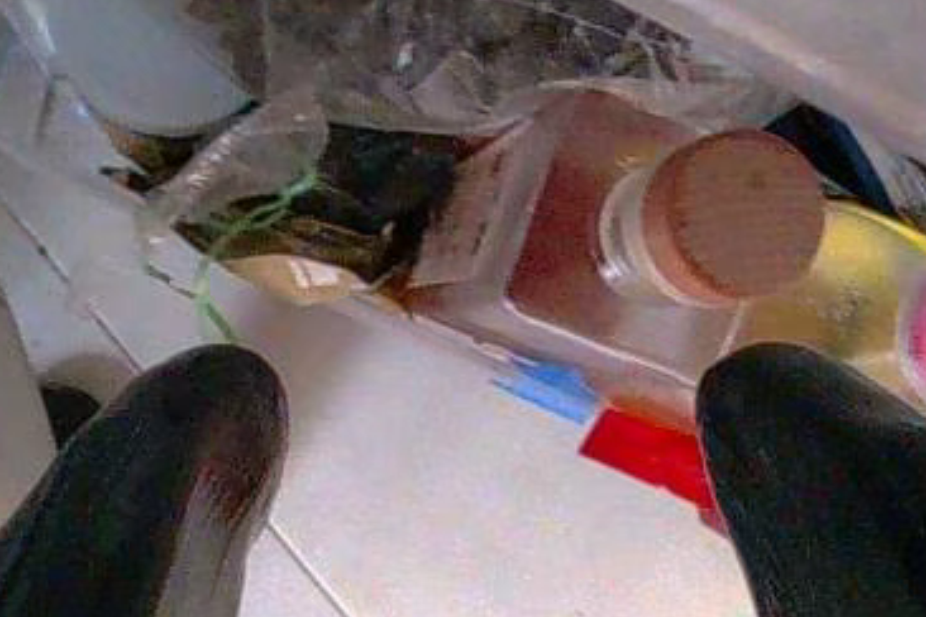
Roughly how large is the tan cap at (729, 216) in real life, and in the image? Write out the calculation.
Actual size: about 3.4 cm
Opposite edges: (643, 238), (819, 194)
Apparent size = sqrt((819 - 643)^2 + (238 - 194)^2) = 181 px
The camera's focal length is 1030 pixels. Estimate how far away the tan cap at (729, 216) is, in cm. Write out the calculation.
Distance from the camera = focal length * actual size / apparent size = 1030 * 3.4 / 181 = 19.3 cm
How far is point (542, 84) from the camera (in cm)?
23.1
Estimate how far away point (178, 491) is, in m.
0.073
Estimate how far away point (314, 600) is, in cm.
61.6
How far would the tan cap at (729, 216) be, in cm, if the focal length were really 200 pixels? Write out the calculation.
Distance from the camera = focal length * actual size / apparent size = 200 * 3.4 / 181 = 3.8 cm
